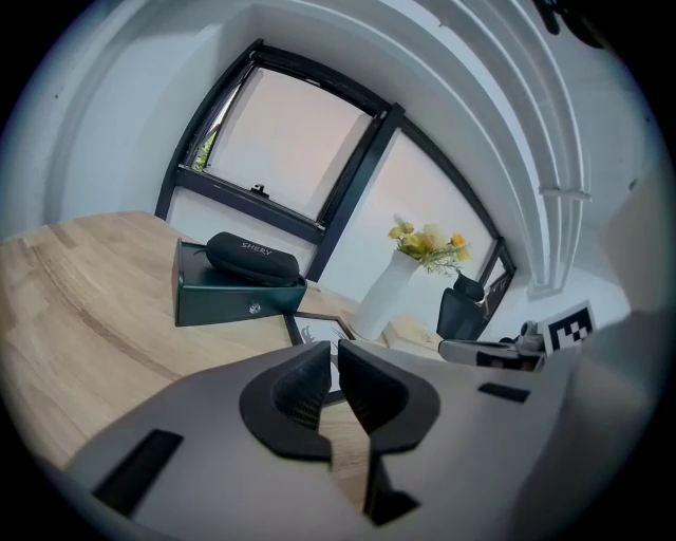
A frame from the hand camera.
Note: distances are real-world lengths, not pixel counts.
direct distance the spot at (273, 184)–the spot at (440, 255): 88.9 cm
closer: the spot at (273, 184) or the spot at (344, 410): the spot at (344, 410)
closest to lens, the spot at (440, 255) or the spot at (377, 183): the spot at (440, 255)
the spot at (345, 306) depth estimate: 51.1 cm
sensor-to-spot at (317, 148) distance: 76.5 cm
